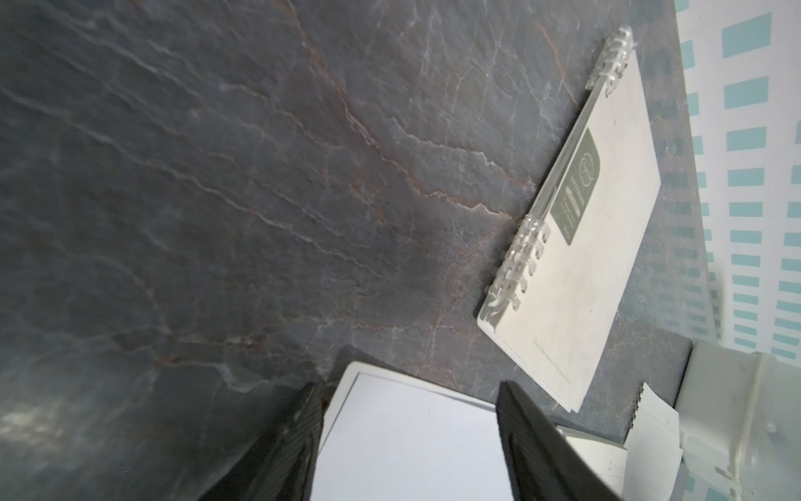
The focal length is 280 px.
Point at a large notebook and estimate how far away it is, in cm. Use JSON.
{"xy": [549, 308], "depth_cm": 16.3}
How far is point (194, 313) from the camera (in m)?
0.07
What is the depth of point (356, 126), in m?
0.10
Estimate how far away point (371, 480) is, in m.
0.11
